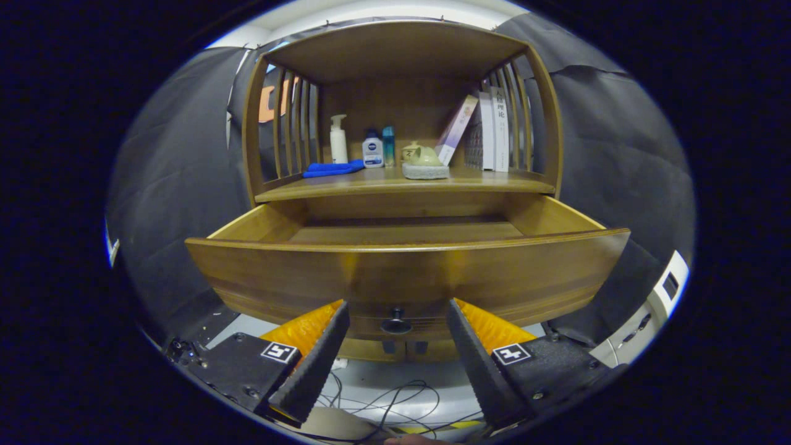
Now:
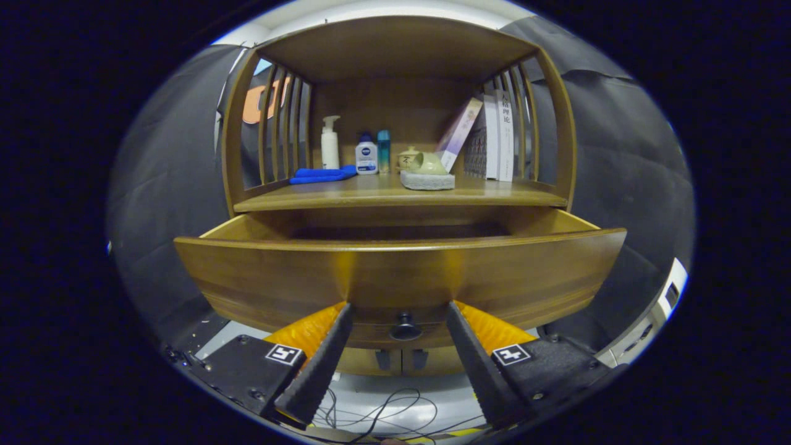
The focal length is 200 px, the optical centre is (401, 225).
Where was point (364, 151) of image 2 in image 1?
[371, 146]
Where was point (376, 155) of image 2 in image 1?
[382, 150]
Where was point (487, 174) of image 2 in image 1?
[484, 165]
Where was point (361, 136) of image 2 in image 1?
[367, 132]
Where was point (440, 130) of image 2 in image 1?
[440, 125]
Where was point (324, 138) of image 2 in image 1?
[333, 135]
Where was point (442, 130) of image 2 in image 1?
[442, 125]
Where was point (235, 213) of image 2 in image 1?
[255, 203]
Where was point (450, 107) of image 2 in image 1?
[450, 104]
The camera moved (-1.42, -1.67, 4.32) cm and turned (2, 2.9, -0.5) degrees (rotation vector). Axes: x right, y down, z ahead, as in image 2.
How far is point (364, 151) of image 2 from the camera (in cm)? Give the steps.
Same point in image 1: (371, 146)
Lens distortion: too large to triangulate
Depth: about 50.3 cm
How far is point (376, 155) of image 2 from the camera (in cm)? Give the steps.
Same point in image 1: (382, 150)
Lens distortion: too large to triangulate
Depth: about 51.4 cm
